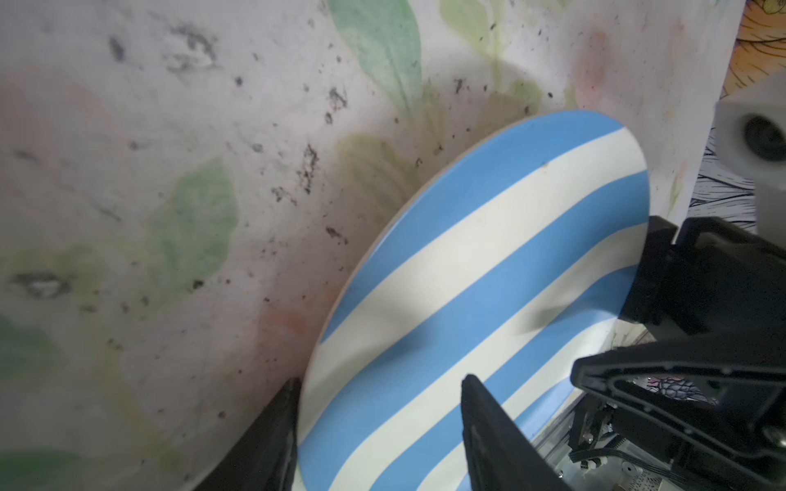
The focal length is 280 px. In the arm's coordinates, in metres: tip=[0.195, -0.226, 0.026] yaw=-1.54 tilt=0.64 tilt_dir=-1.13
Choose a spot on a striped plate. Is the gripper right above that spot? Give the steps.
Striped plate: pixel (489, 255)
Spot straight below the gripper: (364, 376)
Gap right in the image ≈ 0.057 m
Gap up in the image ≈ 0.037 m
Image right, in the arm's axes = (cos(yaw), sin(yaw)) = (cos(-1.54), sin(-1.54)) = (0.031, -1.000)
Image up, in the arm's axes = (-sin(yaw), cos(yaw)) = (1.000, 0.031)
Move = gap right × image right + gap up × image up = 0.057 × (0.031, -1.000) + 0.037 × (1.000, 0.031) = (0.039, -0.056) m
Goal = tip + move = (0.195, -0.226) + (0.039, -0.056) = (0.234, -0.282) m
Length of the move = √(0.039² + (-0.056)²) = 0.068 m
Lined up (within 0.02 m)? 0.068 ≥ 0.02, so no
